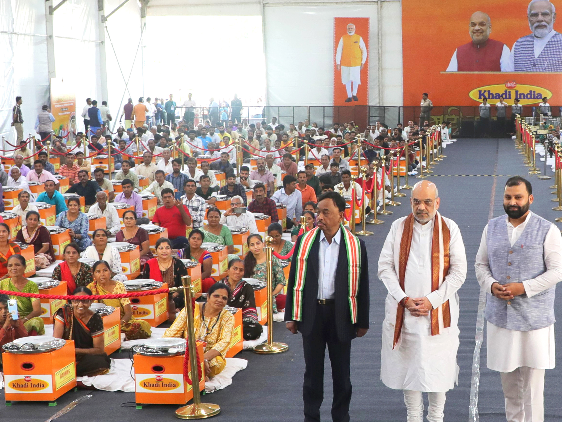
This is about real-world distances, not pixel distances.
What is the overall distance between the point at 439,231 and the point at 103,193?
7970 mm

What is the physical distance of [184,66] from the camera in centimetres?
4022

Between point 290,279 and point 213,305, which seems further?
point 213,305

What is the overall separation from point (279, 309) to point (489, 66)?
29.2m

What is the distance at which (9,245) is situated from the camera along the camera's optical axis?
1047 centimetres

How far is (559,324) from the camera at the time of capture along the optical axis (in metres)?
8.81

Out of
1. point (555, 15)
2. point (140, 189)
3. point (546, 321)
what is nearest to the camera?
point (546, 321)

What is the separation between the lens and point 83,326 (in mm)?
7882

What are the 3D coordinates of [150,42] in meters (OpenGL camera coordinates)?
(-4.93, 6.52, -40.29)

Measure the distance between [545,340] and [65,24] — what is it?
30.0m

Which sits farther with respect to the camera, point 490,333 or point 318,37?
point 318,37

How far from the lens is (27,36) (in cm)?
3055

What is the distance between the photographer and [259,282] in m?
8.99

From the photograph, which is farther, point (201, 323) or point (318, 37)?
point (318, 37)

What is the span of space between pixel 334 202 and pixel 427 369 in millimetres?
1117

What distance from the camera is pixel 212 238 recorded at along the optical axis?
11039 millimetres

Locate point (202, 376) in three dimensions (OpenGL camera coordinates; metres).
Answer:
(-0.55, -1.19, -7.24)

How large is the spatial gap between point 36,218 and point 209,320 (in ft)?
13.9

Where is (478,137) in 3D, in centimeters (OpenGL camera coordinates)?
(749, 281, -3722)

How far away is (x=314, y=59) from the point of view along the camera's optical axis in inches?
1521

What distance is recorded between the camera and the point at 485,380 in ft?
23.3

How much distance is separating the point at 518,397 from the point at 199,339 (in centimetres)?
273

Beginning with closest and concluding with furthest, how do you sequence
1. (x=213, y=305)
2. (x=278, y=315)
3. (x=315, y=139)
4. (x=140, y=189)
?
(x=213, y=305)
(x=278, y=315)
(x=140, y=189)
(x=315, y=139)
